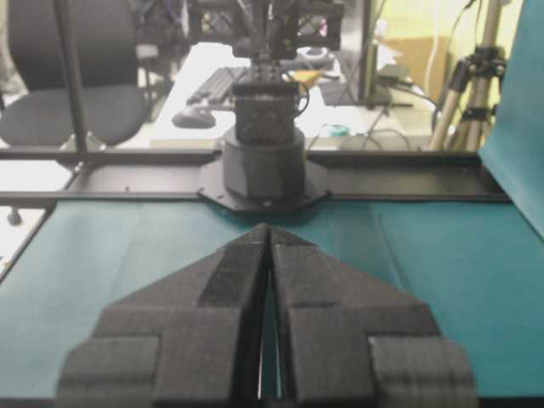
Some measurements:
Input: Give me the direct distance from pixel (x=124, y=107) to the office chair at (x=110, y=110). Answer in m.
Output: 0.050
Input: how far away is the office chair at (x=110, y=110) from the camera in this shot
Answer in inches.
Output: 66.9
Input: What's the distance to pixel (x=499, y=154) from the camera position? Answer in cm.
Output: 72.8
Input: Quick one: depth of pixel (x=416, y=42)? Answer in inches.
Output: 99.6
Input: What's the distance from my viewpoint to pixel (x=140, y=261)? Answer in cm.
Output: 59.3
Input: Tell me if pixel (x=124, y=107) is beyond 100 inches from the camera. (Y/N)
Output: N
